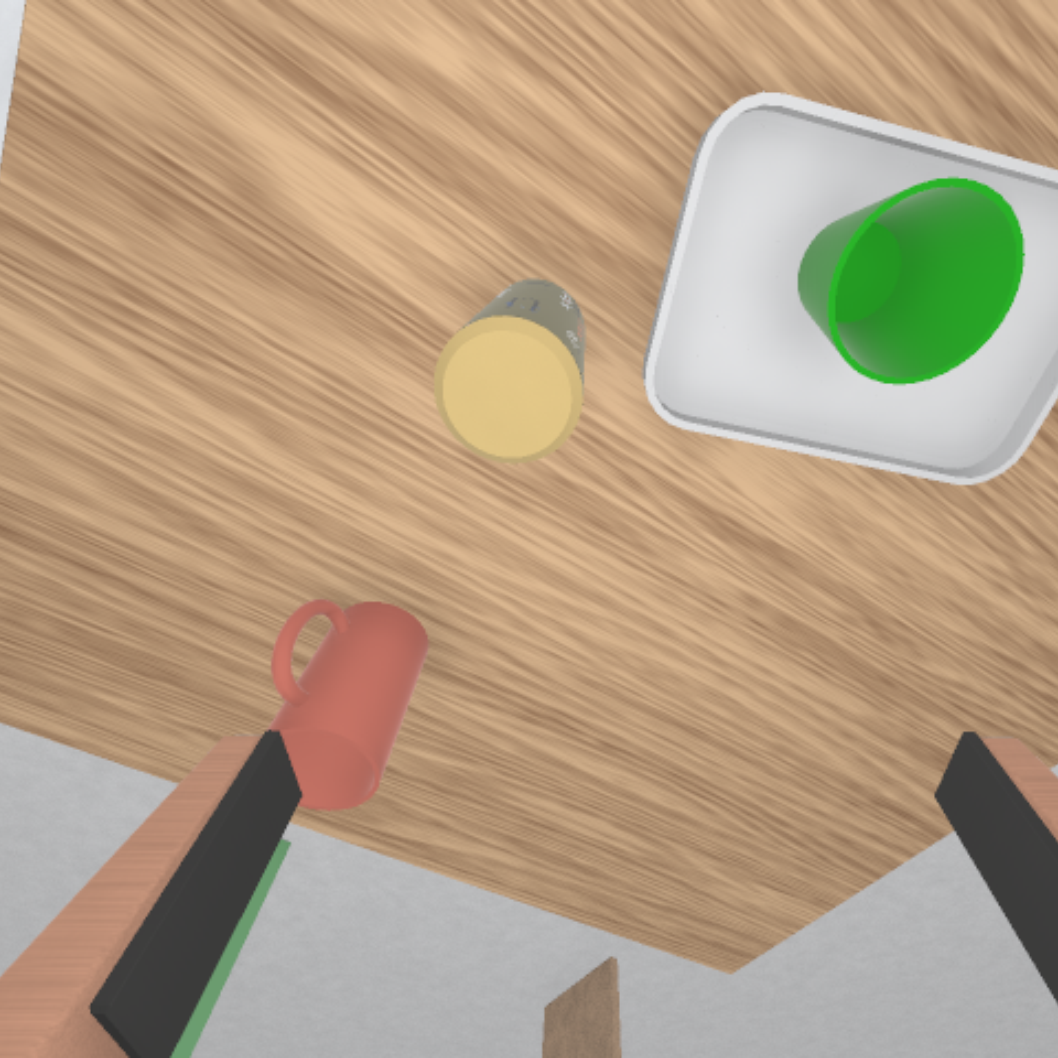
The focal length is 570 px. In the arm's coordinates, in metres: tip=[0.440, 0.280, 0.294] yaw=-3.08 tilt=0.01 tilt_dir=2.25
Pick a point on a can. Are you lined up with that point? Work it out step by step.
Can: at (514, 373)
Going straight down, the gripper lands at: (597, 368)
Offset right in the image ≈ -0.031 m
Offset up in the image ≈ 0.028 m
Image right, in the arm's axes = (cos(yaw), sin(yaw)) = (cos(-3.08), sin(-3.08)) = (-0.998, -0.062)
Image up, in the arm's axes = (-sin(yaw), cos(yaw)) = (0.062, -0.998)
Move = offset right · image right + offset up · image up = -0.031 · (-0.998, -0.062) + 0.028 · (0.062, -0.998) = (0.033, -0.026) m
Goal = tip + move = (0.440, 0.280) + (0.033, -0.026) = (0.473, 0.254) m
Length of the move = √(0.033² + (-0.026)²) = 0.042 m
Lined up (within 0.02 m)? 0.042 ≥ 0.02, so no
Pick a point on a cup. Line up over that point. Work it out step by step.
Cup: at (915, 278)
Going straight down, the gripper lands at: (597, 368)
Offset right in the image ≈ 0.159 m
Offset up in the image ≈ 0.051 m
Image right, in the arm's axes = (cos(yaw), sin(yaw)) = (cos(-3.08), sin(-3.08)) = (-0.998, -0.062)
Image up, in the arm's axes = (-sin(yaw), cos(yaw)) = (0.062, -0.998)
Move = offset right · image right + offset up · image up = 0.159 · (-0.998, -0.062) + 0.051 · (0.062, -0.998) = (-0.156, -0.061) m
Goal = tip + move = (0.440, 0.280) + (-0.156, -0.061) = (0.284, 0.219) m
Length of the move = √((-0.156)² + (-0.061)²) = 0.168 m
Lined up already (within 0.02 m)? 0.168 ≥ 0.02, so no
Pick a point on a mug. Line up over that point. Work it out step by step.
Mug: at (347, 697)
Going straight down, the gripper lands at: (597, 368)
Offset right in the image ≈ -0.143 m
Offset up in the image ≈ -0.170 m
Image right, in the arm's axes = (cos(yaw), sin(yaw)) = (cos(-3.08), sin(-3.08)) = (-0.998, -0.062)
Image up, in the arm's axes = (-sin(yaw), cos(yaw)) = (0.062, -0.998)
Move = offset right · image right + offset up · image up = -0.143 · (-0.998, -0.062) + (-0.170) · (0.062, -0.998) = (0.132, 0.179) m
Goal = tip + move = (0.440, 0.280) + (0.132, 0.179) = (0.572, 0.459) m
Length of the move = √(0.132² + 0.179²) = 0.222 m
Lined up already (within 0.02 m)? 0.222 ≥ 0.02, so no
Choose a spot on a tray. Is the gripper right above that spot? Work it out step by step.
Tray: at (779, 362)
Going straight down, the gripper lands at: (597, 368)
Offset right in the image ≈ 0.103 m
Offset up in the image ≈ 0.005 m
Image right, in the arm's axes = (cos(yaw), sin(yaw)) = (cos(-3.08), sin(-3.08)) = (-0.998, -0.062)
Image up, in the arm's axes = (-sin(yaw), cos(yaw)) = (0.062, -0.998)
Move = offset right · image right + offset up · image up = 0.103 · (-0.998, -0.062) + 0.005 · (0.062, -0.998) = (-0.102, -0.011) m
Goal = tip + move = (0.440, 0.280) + (-0.102, -0.011) = (0.338, 0.269) m
Length of the move = √((-0.102)² + (-0.011)²) = 0.103 m
Lined up (within 0.02 m)? 0.103 ≥ 0.02, so no
